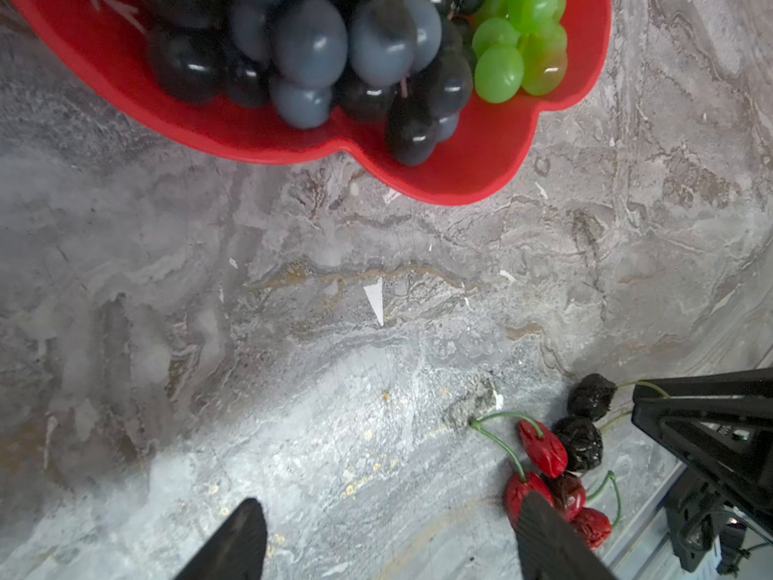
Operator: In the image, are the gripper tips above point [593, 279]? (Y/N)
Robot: N
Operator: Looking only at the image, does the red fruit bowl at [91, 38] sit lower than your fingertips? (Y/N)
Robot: N
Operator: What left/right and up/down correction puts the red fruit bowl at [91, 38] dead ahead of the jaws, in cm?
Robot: left: 6.6 centimetres / up: 9.9 centimetres
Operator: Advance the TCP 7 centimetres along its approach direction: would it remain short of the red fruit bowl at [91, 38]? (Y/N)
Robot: N
